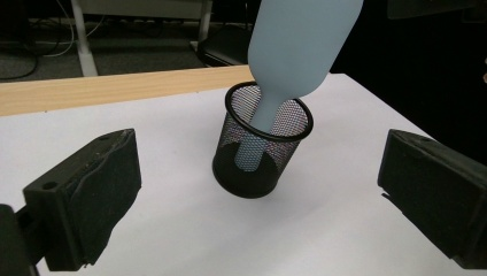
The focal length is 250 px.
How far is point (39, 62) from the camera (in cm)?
132.9
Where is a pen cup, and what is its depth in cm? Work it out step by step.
Position in the image: (249, 184)
Opposite edges: (222, 129), (290, 156)
Size in pixels = sqrt((290 - 222)**2 + (156 - 129)**2) = 73 px
Actual size ~ 7.3 cm
Depth = focal length * actual size / size in pixels = 250 * 7.3 / 73 = 25.0 cm
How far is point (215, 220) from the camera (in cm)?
25.3
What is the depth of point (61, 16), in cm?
155.7
